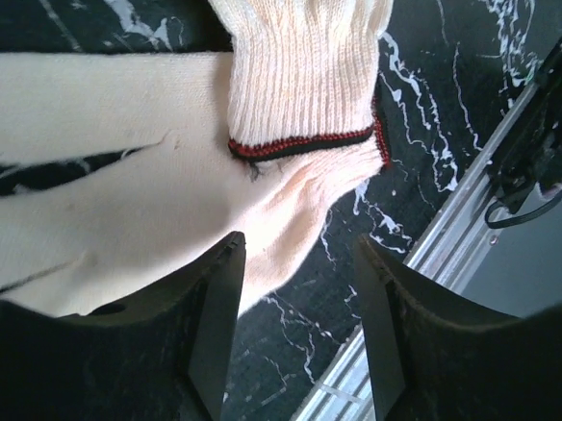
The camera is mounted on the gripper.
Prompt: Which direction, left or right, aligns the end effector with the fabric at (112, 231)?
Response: Left

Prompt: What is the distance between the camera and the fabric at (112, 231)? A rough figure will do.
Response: Approximately 14 centimetres

